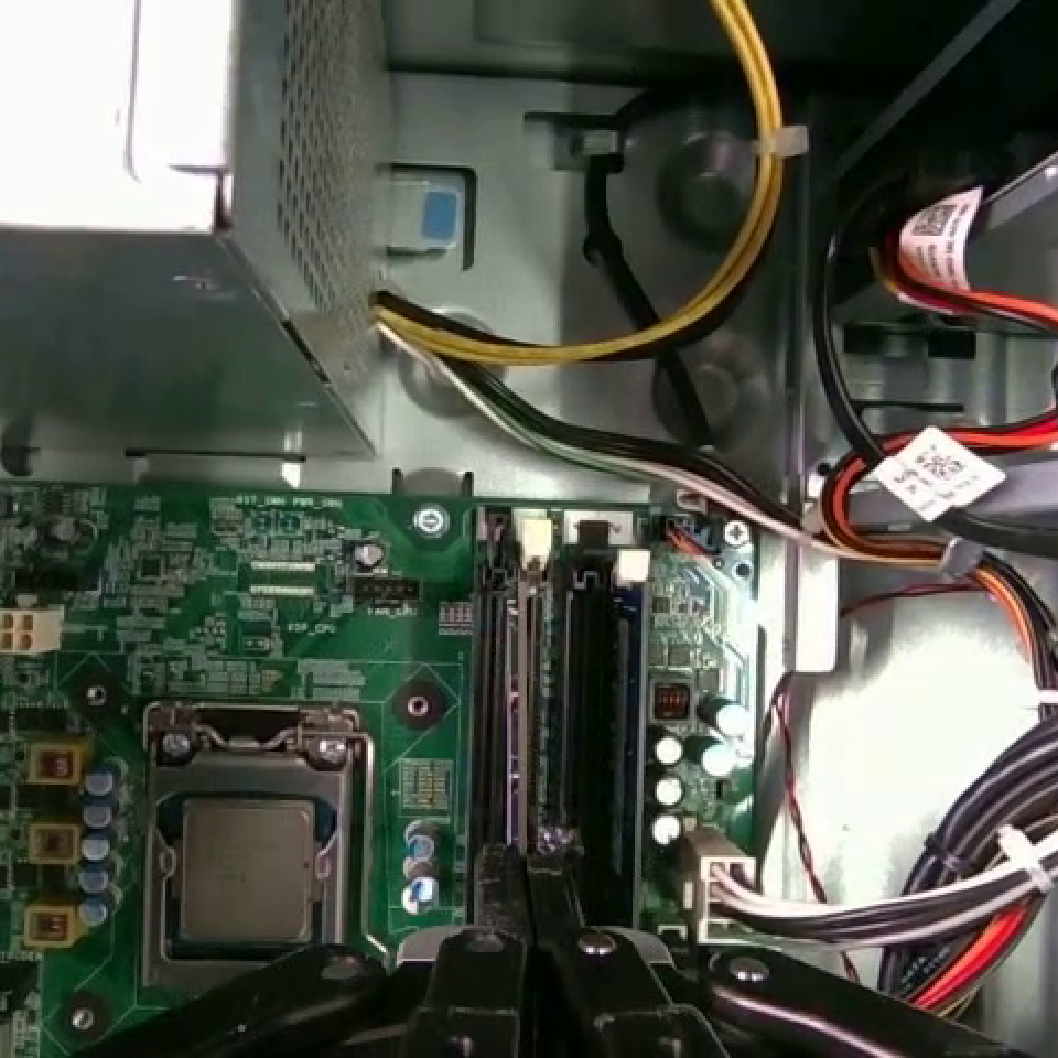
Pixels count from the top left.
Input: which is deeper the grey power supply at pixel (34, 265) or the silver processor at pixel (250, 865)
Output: The silver processor.
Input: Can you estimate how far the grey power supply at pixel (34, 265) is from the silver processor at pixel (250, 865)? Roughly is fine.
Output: Approximately 16 centimeters.
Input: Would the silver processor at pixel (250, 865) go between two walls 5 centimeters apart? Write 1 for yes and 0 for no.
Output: 1
